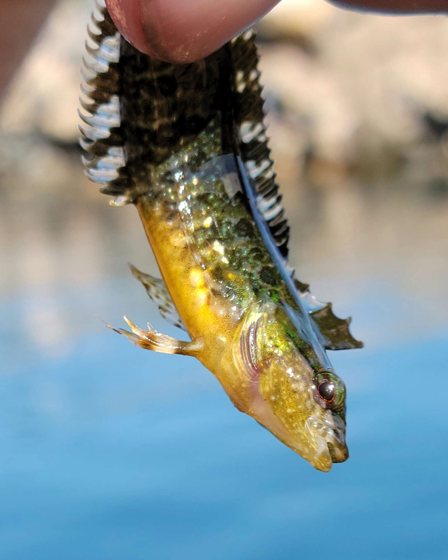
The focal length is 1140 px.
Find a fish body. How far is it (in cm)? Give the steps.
Pixel: (216, 233)
Edge pixels: (101, 8), (323, 469)
Size in pixels = sqrt((323 - 101)**2 + (469 - 8)**2) = 512 px
Actual size ~ 6.5 cm
Depth = focal length * actual size / size in pixels = 1140 * 6.5 / 512 = 14.5 cm
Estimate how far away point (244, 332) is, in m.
0.144
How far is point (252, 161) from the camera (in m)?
0.150
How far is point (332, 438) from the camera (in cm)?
14.2
